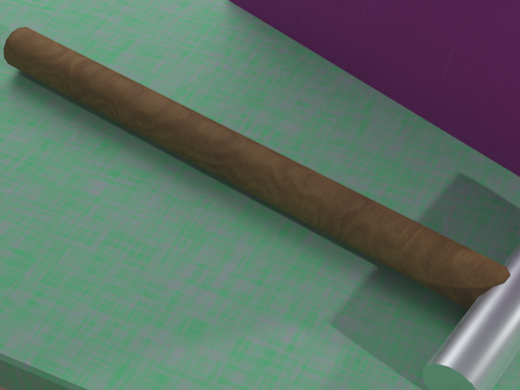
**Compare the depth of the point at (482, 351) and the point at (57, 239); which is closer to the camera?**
The point at (482, 351)

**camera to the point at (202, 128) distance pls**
47.8cm

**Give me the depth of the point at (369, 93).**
53.4cm

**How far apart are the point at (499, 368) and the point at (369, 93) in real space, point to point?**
20.4cm

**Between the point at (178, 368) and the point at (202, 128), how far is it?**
13.1cm

